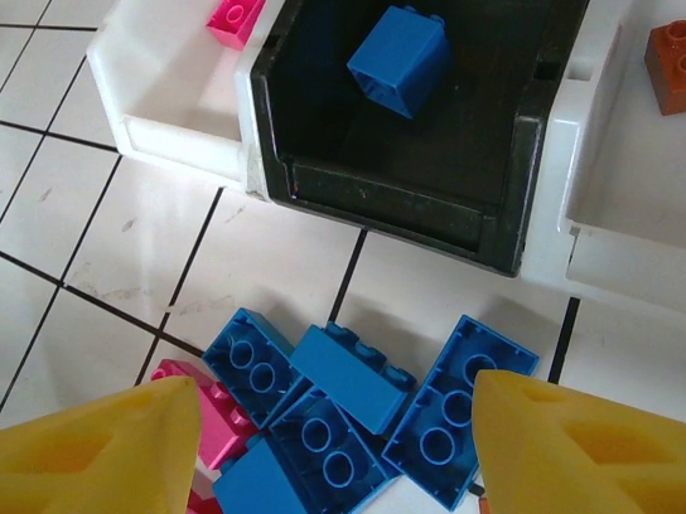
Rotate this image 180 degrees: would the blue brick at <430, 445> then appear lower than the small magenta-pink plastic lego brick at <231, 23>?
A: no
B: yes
A
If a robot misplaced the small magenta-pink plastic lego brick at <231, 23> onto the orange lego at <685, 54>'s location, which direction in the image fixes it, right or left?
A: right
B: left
B
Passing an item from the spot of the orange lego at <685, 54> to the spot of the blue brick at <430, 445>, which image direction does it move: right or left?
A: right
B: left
B
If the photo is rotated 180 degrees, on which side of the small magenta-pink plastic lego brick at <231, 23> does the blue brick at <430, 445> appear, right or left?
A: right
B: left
B
